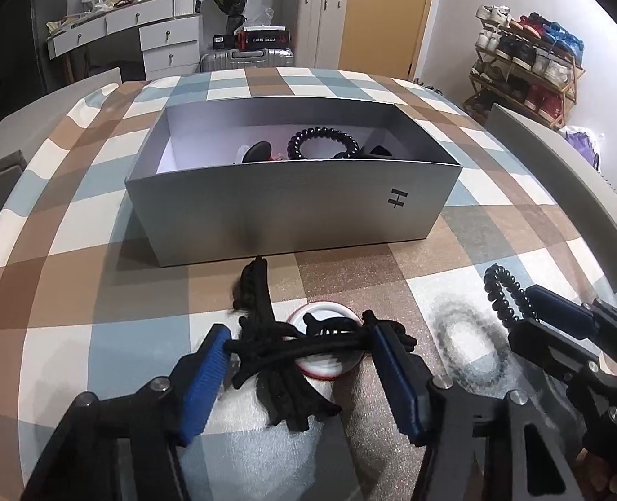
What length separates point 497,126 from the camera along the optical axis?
42.1 centimetres

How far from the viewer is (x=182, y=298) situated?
0.456 ft

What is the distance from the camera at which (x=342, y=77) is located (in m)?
0.457

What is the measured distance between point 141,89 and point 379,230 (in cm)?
48.0

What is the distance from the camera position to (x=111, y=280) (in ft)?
0.455

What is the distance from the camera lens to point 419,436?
5.9 centimetres

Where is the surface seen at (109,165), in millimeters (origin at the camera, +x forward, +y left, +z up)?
(216, 198, 88)

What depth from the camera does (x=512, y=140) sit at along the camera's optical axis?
0.390m

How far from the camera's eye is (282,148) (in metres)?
0.211

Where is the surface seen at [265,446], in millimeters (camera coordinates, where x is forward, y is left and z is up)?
(97, 18, -84)

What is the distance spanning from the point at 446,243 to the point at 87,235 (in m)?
0.269

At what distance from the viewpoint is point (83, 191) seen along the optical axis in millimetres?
190

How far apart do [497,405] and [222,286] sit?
0.460ft

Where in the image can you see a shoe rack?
(530, 62)

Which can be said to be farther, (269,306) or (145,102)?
(145,102)

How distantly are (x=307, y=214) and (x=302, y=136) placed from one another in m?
0.083

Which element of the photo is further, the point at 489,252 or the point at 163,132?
the point at 489,252

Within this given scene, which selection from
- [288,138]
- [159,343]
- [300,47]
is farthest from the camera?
[300,47]

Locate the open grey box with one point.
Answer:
(291, 210)
